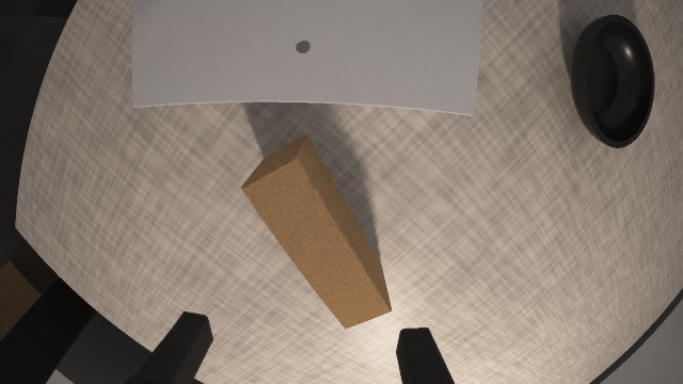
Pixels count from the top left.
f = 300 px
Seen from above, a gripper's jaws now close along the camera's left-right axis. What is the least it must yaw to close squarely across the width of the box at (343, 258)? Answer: 25°
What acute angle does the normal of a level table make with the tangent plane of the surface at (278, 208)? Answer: 90°
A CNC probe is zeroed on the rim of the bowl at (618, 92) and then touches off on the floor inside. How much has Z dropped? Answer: 2.7 cm
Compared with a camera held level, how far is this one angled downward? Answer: 68°
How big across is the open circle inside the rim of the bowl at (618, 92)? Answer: 8.6 cm
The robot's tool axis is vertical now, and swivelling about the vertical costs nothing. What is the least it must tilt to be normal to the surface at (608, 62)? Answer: 1°
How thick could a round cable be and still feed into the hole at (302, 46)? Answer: 0.6 cm
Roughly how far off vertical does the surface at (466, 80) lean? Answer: 90°
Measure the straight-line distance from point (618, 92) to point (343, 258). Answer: 25.0 cm
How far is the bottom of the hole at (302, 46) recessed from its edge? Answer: 0.4 cm
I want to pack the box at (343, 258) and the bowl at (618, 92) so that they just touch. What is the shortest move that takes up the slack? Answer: 16.9 cm
